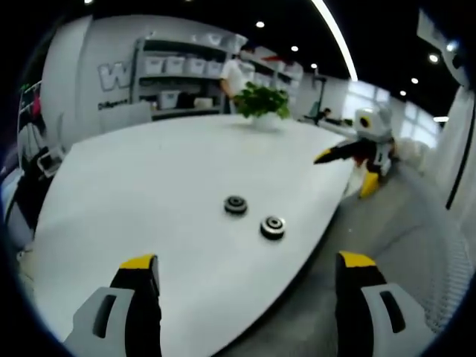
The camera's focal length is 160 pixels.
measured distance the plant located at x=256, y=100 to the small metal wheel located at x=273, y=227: 31 inches
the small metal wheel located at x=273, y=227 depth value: 10 inches
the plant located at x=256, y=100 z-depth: 33 inches
